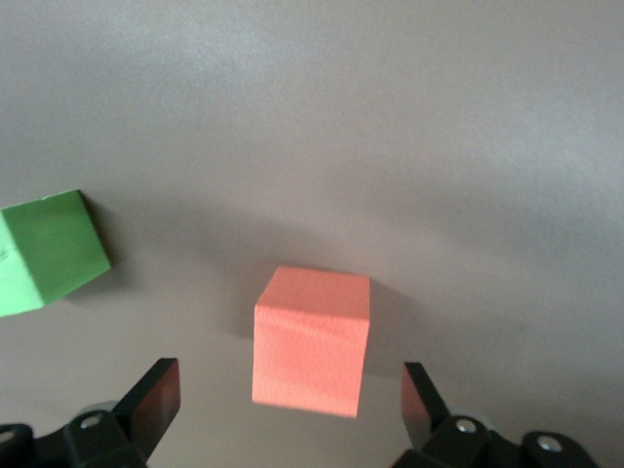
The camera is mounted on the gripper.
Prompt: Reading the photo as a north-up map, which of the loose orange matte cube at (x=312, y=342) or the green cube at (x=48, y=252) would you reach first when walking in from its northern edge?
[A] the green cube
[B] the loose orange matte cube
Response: [A]

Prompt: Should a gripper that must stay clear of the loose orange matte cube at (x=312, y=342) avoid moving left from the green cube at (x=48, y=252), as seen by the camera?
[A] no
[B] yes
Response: [A]

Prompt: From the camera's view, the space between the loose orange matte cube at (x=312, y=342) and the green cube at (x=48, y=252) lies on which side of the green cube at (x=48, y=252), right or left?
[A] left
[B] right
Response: [B]

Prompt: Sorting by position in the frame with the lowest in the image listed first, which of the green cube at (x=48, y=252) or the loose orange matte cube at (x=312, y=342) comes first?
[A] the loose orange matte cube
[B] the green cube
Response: [A]

